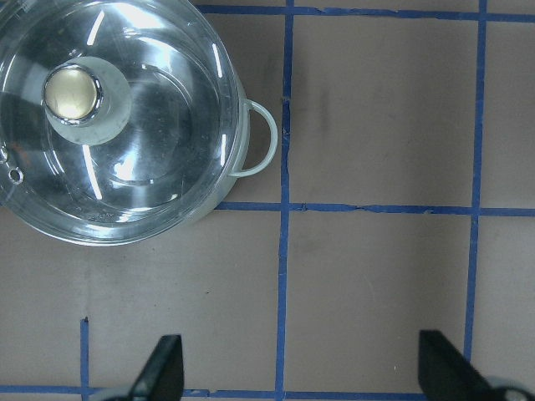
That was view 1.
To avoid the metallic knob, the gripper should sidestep right.
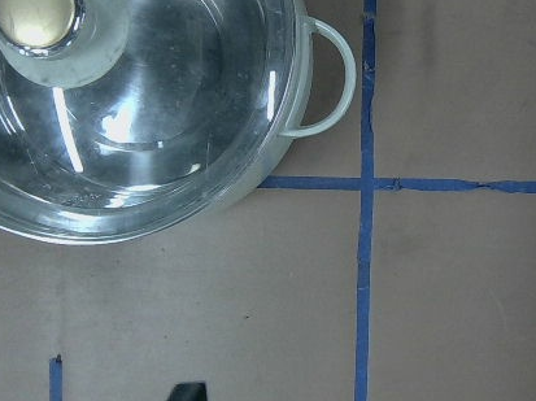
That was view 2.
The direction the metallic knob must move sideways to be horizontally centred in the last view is right.
